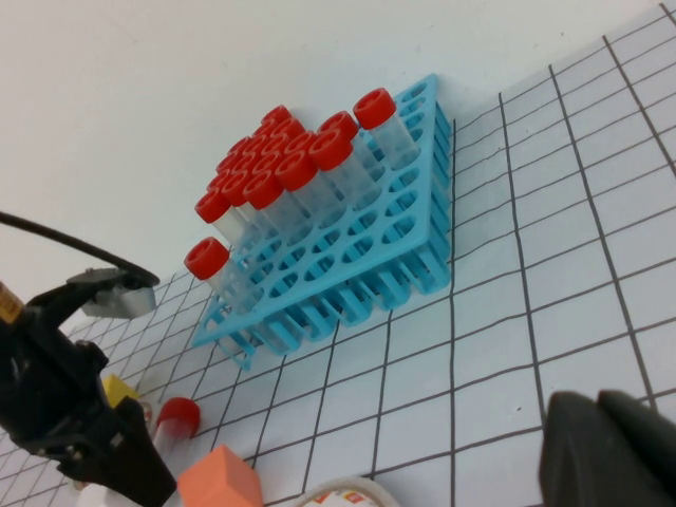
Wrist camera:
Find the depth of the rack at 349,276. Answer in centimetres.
Seen from the camera, the rack at 349,276 lies at a depth of 39.4 centimetres.
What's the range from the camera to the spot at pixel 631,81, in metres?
The spot at pixel 631,81 lies at roughly 0.443 metres from the camera.
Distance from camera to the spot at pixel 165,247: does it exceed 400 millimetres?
Yes
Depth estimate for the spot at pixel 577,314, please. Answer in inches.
The spot at pixel 577,314 lies at roughly 12.7 inches from the camera.
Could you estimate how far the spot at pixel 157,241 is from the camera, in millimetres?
The spot at pixel 157,241 appears at a camera distance of 736 millimetres.
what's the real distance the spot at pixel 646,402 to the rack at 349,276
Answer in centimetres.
A straight line from the spot at pixel 646,402 to the rack at 349,276 would be 18.1 centimetres long.
